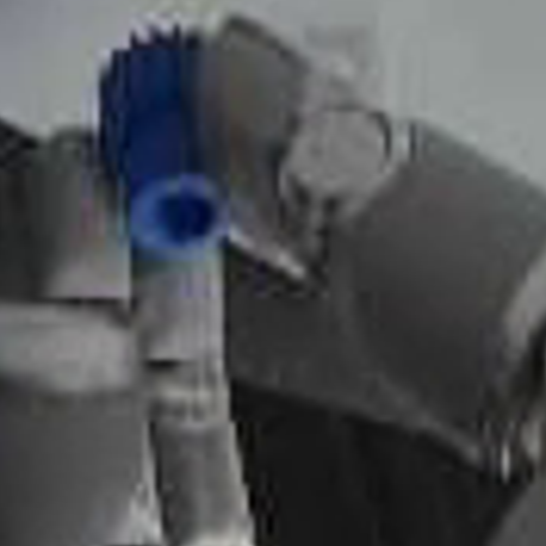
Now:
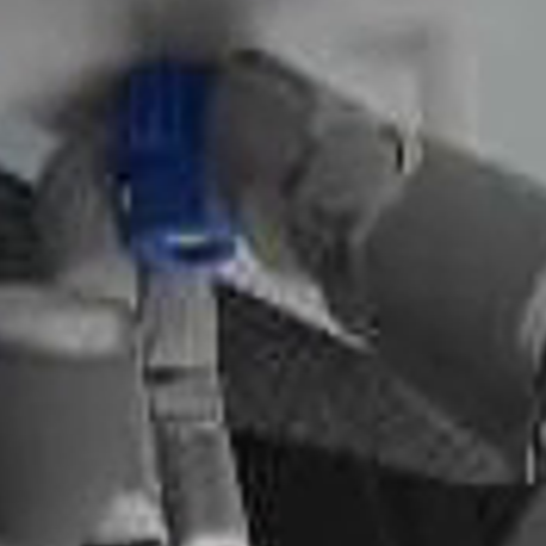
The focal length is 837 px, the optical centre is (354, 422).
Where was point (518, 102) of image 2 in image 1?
[423, 72]
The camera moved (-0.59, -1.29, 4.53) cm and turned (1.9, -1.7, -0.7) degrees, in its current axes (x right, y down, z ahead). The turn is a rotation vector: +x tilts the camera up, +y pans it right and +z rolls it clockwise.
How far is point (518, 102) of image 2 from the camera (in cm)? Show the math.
Match in image 1: (423, 72)
Lens distortion: too large to triangulate
Depth ≈ 13.3 cm
